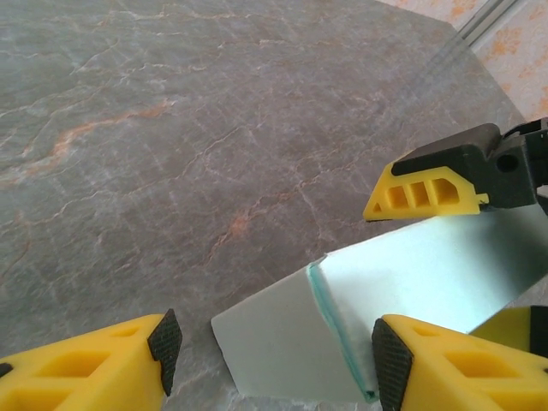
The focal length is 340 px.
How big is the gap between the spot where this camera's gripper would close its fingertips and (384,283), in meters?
0.040

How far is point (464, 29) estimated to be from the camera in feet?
2.116

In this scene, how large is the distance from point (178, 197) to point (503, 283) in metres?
0.172

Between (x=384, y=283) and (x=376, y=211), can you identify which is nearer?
(x=384, y=283)

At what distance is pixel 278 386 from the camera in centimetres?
13.4

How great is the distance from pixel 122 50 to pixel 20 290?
18.2 cm

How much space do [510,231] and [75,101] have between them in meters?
0.252

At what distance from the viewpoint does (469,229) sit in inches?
5.43

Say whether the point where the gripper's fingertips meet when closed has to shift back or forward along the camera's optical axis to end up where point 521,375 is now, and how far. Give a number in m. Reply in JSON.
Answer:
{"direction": "back", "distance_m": 0.034}

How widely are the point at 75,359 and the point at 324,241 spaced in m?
0.189

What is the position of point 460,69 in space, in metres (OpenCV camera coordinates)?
(0.303, -0.217, 0.531)

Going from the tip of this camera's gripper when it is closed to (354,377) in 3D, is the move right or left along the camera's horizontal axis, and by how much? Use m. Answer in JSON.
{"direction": "right", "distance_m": 0.022}

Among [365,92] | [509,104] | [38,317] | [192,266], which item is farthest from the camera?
[509,104]

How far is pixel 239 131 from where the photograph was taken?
25.9 cm

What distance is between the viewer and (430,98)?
433 millimetres

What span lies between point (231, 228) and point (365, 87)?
0.252 metres

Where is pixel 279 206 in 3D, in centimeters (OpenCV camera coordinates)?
(0.7, 0.0, 24.0)

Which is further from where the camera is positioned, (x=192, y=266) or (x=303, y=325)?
(x=192, y=266)

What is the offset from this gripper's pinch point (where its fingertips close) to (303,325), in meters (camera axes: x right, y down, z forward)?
(0.010, 0.004, 0.015)

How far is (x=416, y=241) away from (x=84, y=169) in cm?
17.8

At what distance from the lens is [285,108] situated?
29.6 centimetres

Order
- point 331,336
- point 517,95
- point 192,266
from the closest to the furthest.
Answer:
point 331,336, point 192,266, point 517,95

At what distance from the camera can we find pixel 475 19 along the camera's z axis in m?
0.628

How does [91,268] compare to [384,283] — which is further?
[91,268]

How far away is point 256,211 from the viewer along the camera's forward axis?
229mm

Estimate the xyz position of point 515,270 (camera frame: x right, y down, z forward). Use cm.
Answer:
(10.4, 2.7, 14.1)

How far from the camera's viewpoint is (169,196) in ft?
0.679
